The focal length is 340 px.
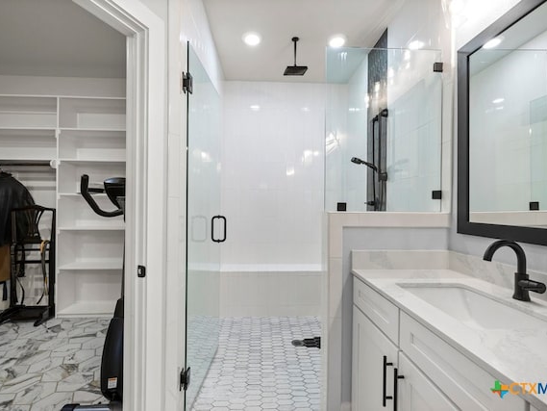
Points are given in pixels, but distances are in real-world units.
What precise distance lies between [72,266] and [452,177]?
11.5 ft

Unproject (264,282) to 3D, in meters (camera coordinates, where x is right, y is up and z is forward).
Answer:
(-0.09, -0.84, 3.77)

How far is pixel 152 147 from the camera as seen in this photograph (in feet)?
5.21

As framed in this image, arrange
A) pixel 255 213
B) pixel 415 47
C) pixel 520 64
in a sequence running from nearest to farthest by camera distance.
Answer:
pixel 520 64
pixel 415 47
pixel 255 213

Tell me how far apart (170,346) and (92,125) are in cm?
294

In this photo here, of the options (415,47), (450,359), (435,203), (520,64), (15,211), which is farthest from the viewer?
(15,211)

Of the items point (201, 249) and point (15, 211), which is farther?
point (15, 211)

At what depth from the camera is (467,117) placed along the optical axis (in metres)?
1.71

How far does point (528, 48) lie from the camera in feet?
4.29

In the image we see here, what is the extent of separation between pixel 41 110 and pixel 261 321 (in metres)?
3.22

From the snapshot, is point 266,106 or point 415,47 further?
point 266,106

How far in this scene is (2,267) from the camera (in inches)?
133

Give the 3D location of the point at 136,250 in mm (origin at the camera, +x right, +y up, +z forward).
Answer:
(-635, -209, 1590)

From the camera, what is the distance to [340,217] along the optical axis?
1840 mm

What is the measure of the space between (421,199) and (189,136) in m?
1.35

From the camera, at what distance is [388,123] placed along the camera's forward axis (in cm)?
210

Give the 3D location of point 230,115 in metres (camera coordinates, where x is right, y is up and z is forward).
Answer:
(-0.52, 1.09, 4.17)

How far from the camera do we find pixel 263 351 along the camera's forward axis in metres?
2.84

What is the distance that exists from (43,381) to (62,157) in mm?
2148

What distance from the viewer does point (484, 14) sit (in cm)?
158

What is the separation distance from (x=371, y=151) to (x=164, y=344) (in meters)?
1.54

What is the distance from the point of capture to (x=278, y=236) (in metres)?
4.17

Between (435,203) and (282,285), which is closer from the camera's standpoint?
(435,203)
